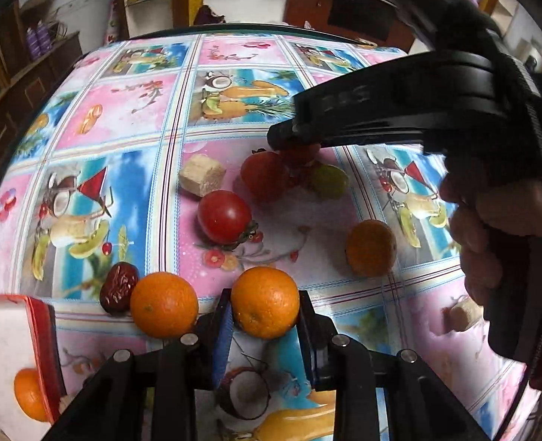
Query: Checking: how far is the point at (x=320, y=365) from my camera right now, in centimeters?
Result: The point at (x=320, y=365) sits about 6.7 cm away.
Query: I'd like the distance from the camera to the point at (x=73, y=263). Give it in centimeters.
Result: About 11.1 cm from the camera.
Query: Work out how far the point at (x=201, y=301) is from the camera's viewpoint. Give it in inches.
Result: Close to 4.6 in.
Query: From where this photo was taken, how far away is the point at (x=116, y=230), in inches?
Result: Around 5.0 in.
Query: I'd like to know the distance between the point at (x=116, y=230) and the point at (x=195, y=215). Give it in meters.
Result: Somewhere around 0.056 m.
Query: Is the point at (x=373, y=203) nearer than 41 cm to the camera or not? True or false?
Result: true
